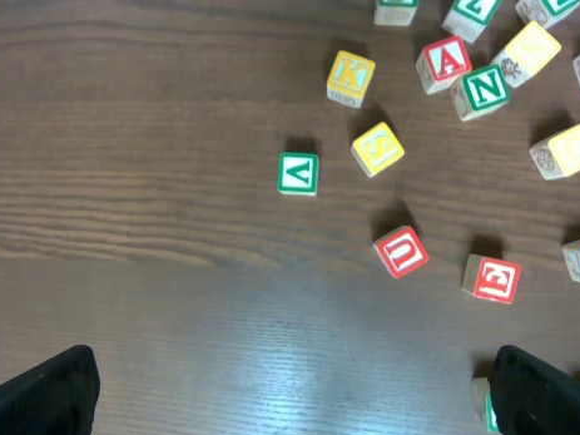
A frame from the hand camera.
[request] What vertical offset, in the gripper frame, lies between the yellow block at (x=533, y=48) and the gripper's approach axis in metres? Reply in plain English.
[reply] Approximately 0.059 meters up.
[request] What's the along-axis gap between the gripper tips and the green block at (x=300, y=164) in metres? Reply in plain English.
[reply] Looks like 0.236 meters.
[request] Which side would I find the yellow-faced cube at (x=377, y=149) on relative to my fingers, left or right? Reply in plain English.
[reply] Right, I think.
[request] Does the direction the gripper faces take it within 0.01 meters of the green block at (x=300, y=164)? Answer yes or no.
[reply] No.
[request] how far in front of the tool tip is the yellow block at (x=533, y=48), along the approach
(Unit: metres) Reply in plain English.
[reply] About 0.258 meters.
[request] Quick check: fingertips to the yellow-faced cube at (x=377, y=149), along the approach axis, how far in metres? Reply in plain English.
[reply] Something like 0.236 meters.
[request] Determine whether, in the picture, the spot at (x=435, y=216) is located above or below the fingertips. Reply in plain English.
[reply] In the picture, the spot at (x=435, y=216) is above the fingertips.
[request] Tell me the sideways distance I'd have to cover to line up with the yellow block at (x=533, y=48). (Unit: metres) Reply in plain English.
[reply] Roughly 0.181 meters right for the yellow block at (x=533, y=48).
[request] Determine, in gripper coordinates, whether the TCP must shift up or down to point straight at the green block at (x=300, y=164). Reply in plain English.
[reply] For pointing at the green block at (x=300, y=164), the required vertical shift in the tool frame is down.
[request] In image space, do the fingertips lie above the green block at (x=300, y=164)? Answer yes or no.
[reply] No.
